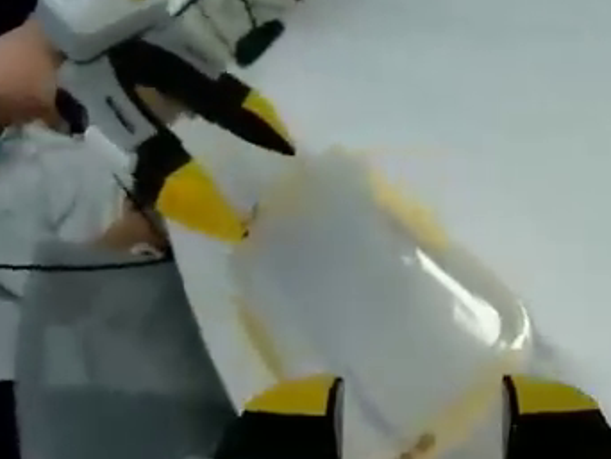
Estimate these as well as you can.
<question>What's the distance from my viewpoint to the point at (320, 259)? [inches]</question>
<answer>12 in from the camera.</answer>
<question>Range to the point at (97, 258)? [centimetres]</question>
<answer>Depth: 42 cm.</answer>
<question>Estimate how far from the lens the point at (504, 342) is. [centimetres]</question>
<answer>Approximately 19 cm.</answer>
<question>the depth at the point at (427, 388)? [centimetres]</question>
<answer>It's roughly 21 cm from the lens.</answer>
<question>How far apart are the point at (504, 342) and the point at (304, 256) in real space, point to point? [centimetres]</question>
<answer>Just about 17 cm.</answer>
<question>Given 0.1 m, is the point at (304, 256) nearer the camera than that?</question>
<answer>no</answer>
